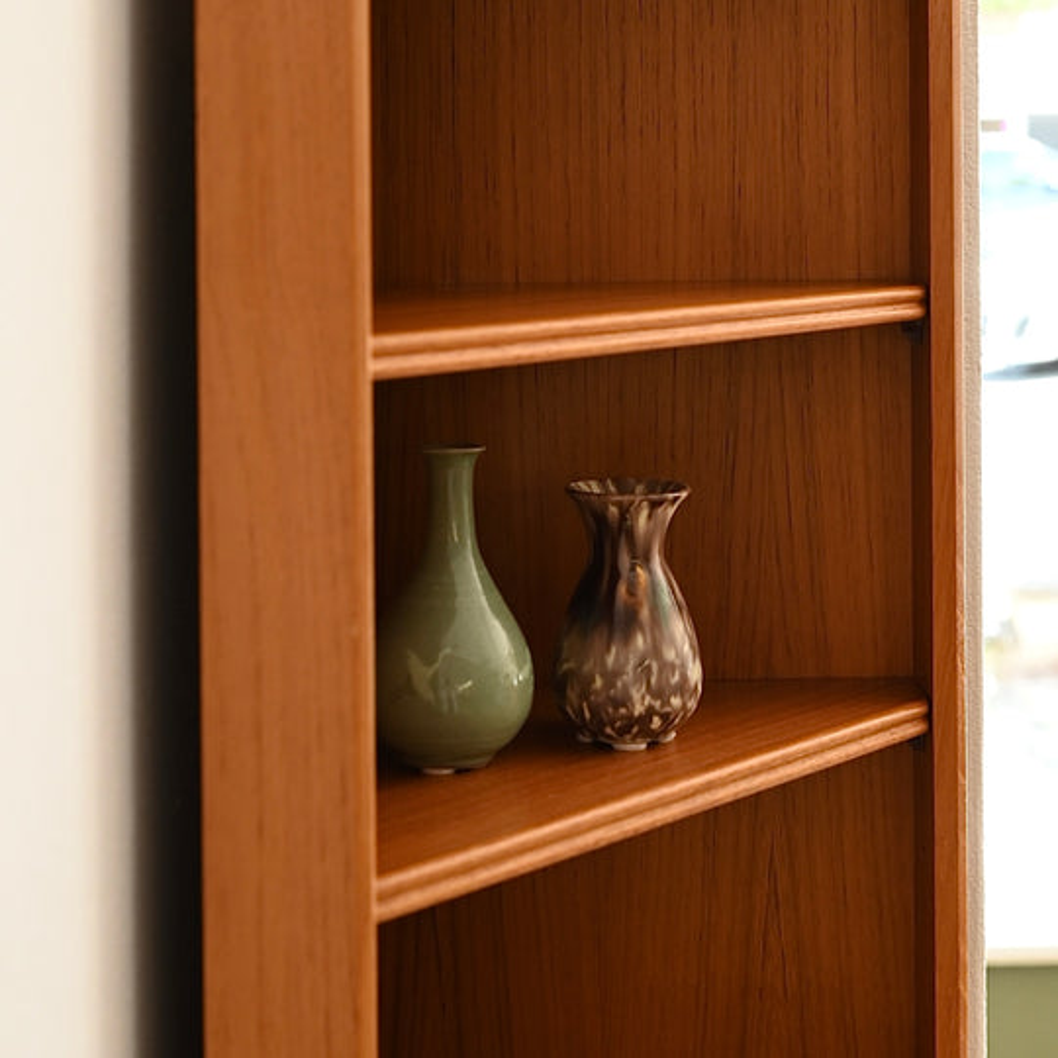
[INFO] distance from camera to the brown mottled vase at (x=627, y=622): 1.726 m.
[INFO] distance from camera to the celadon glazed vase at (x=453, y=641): 1.646 m.
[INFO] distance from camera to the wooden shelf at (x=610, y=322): 1.562 m.
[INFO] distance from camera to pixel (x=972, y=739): 1.871 m.
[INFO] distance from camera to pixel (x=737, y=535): 1.921 m.
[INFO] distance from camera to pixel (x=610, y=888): 1.922 m.
